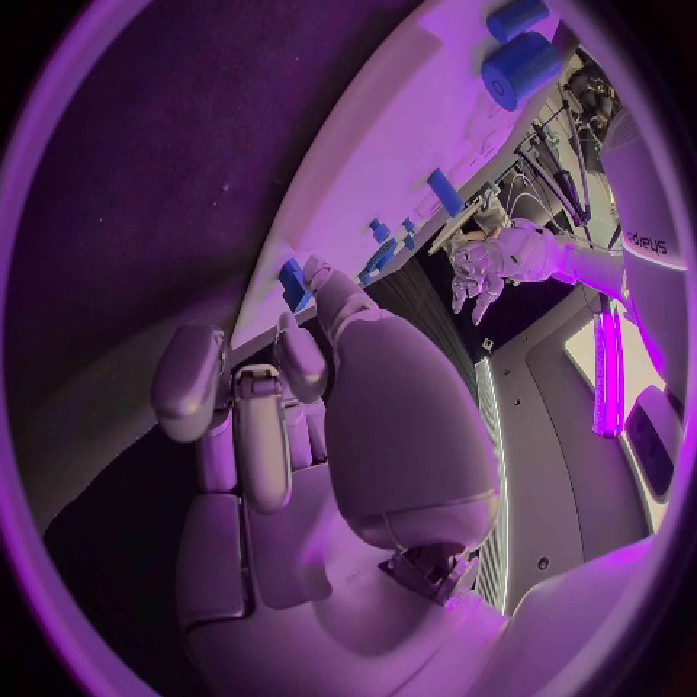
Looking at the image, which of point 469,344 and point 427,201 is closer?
point 427,201

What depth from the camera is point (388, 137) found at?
6.8cm

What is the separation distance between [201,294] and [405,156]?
5.21 inches

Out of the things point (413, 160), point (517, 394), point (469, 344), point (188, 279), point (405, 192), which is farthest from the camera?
point (469, 344)

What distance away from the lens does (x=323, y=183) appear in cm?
7.6

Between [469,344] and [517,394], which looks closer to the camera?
[517,394]

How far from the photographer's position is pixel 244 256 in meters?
0.099

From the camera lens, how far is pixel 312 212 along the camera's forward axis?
0.085 m

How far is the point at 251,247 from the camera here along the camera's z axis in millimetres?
99

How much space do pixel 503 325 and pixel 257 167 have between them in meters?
3.222

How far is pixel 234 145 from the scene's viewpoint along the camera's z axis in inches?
1.93

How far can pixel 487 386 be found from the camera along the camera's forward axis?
2082 millimetres

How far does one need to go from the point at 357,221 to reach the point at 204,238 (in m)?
0.094

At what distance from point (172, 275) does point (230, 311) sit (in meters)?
0.061

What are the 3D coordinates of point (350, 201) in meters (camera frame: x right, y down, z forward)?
(0.004, -0.064, 0.095)

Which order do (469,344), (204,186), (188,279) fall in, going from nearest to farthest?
1. (204,186)
2. (188,279)
3. (469,344)

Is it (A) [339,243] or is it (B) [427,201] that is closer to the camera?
(A) [339,243]

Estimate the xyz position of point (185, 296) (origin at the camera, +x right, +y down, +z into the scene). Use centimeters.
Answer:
(-8.2, -2.1, 8.2)

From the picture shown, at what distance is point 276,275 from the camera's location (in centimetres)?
13.0

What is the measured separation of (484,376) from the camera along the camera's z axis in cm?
226.4

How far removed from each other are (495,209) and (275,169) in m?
2.146

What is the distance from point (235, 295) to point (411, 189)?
151 mm

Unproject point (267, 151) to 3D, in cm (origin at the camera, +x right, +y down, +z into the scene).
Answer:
(-3.0, -6.3, 6.1)
